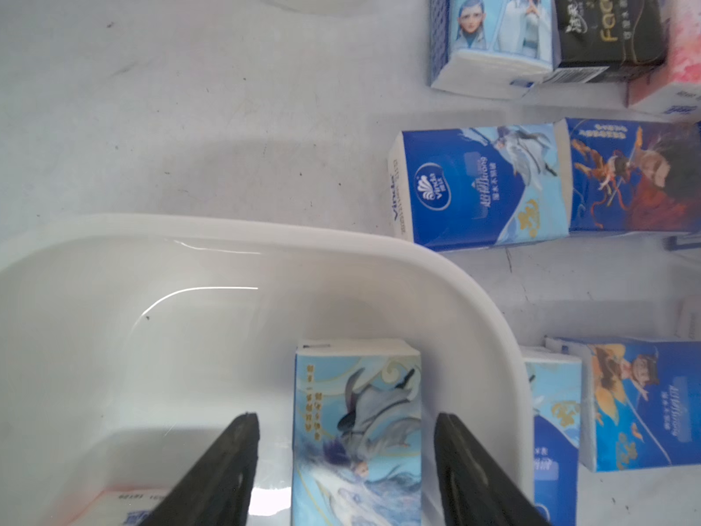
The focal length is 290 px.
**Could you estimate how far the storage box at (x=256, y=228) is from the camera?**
8 centimeters

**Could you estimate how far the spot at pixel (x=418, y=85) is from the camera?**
16 centimeters

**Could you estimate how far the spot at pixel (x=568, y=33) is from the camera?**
15 centimeters

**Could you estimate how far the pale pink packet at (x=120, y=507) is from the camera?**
12 centimeters

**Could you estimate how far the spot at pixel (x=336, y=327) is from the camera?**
15 centimeters

